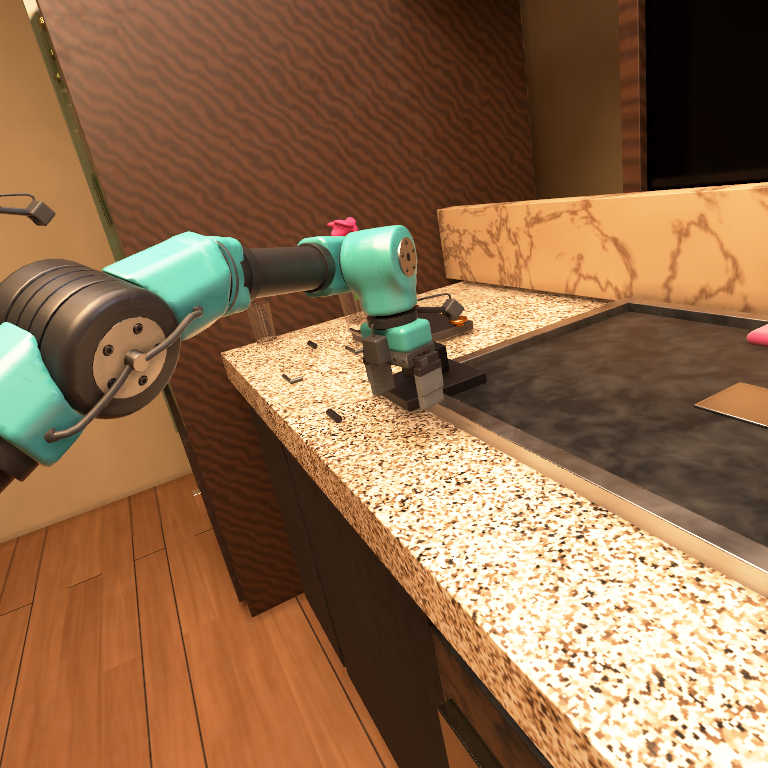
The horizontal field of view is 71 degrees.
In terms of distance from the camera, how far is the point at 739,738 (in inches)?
13.52

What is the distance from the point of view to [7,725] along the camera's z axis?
5.334 ft

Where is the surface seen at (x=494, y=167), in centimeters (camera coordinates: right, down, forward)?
(37.9, -74.3, 185.3)

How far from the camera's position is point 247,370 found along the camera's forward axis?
131.0 centimetres

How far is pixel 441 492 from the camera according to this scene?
0.665 meters

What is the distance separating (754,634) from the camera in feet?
1.342

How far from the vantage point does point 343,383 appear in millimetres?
1098

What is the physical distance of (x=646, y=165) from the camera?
1228mm

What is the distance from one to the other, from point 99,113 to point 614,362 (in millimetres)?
1320

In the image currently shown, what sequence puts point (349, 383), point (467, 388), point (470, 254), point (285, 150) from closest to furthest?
1. point (467, 388)
2. point (349, 383)
3. point (285, 150)
4. point (470, 254)

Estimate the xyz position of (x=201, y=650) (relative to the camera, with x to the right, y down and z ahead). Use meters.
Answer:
(-0.596, 0.870, 1.762)

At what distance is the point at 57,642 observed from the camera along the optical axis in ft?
6.310

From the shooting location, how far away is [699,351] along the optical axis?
35.69 inches

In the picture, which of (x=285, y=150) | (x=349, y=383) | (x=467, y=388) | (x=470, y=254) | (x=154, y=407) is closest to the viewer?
(x=467, y=388)

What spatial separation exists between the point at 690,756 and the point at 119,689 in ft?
5.979

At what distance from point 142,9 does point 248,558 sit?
1573 millimetres

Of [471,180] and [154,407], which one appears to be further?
[154,407]

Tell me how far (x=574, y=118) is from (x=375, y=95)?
1.994 m

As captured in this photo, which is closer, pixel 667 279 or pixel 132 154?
pixel 667 279

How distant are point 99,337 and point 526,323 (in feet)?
3.331

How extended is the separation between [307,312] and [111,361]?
1.289 metres

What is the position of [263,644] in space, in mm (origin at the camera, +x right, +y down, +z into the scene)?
(-388, 839, 1738)

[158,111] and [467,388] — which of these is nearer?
[467,388]
